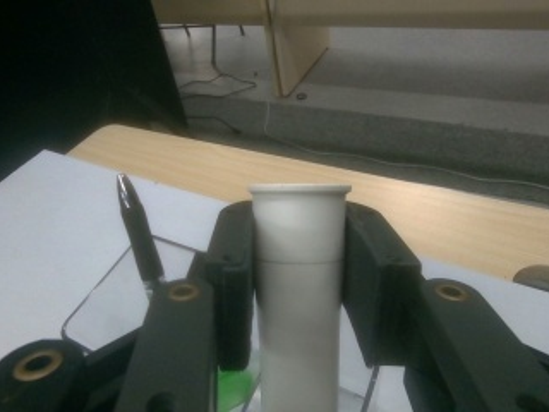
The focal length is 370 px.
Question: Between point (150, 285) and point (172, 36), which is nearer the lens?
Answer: point (150, 285)

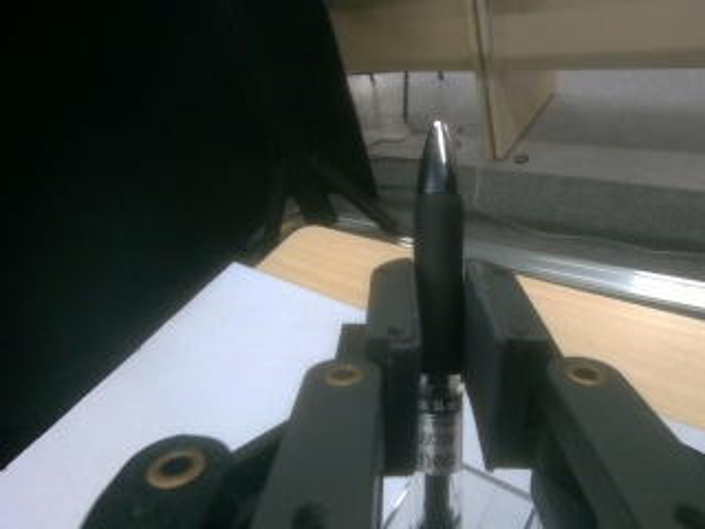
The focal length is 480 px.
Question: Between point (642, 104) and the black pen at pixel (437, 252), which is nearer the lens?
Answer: the black pen at pixel (437, 252)

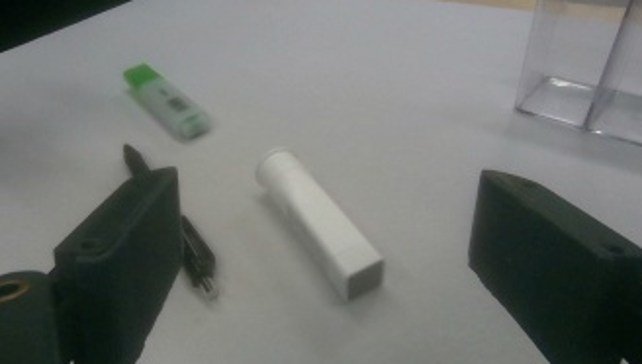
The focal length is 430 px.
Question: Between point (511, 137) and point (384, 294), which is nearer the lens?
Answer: point (384, 294)

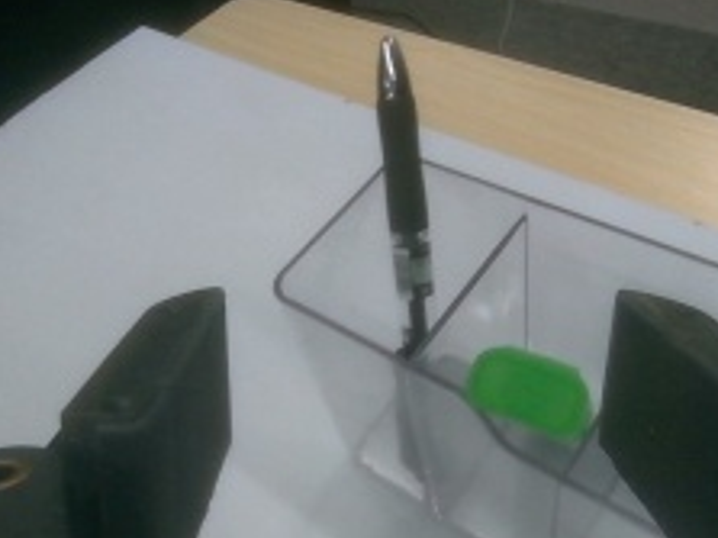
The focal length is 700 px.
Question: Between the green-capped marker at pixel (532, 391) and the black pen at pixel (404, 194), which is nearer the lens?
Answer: the green-capped marker

